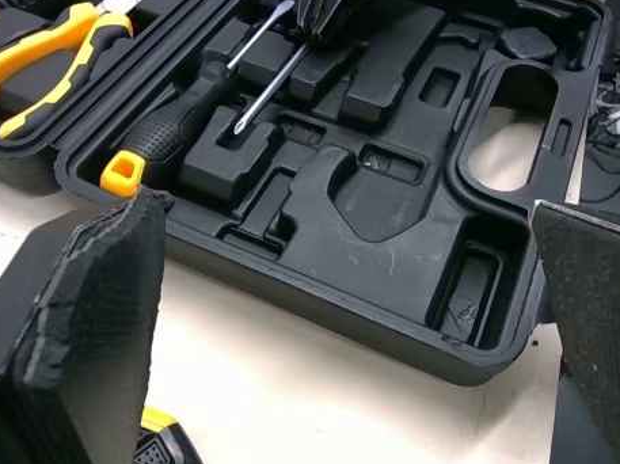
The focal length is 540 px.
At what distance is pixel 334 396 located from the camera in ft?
0.626

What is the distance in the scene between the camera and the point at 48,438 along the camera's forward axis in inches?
2.33

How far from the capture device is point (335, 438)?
0.182m

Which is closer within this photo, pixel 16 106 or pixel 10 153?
pixel 10 153

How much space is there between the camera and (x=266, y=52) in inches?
10.63

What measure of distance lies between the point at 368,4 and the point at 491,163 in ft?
0.372

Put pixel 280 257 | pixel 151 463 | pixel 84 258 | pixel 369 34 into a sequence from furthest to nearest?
pixel 369 34 > pixel 280 257 > pixel 151 463 > pixel 84 258

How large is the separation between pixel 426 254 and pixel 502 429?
68 millimetres

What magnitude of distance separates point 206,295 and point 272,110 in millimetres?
100

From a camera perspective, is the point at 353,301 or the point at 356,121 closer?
the point at 353,301

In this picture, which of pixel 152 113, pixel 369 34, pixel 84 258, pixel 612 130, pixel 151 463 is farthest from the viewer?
pixel 612 130

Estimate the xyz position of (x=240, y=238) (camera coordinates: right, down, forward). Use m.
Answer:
(-0.029, 0.002, 0.225)

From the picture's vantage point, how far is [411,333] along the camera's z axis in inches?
6.92

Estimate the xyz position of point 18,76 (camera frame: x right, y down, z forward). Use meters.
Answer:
(-0.137, -0.073, 0.254)

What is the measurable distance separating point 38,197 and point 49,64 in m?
0.067

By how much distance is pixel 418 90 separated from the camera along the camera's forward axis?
27.5cm

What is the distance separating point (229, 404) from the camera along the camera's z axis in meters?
0.188

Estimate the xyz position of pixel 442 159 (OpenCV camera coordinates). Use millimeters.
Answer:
(60, -33, 243)

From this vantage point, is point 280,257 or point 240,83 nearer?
point 280,257

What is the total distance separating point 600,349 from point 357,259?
4.93 inches

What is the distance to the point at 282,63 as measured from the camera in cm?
26.6

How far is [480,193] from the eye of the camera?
0.694 ft

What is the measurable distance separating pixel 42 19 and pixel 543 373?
283mm
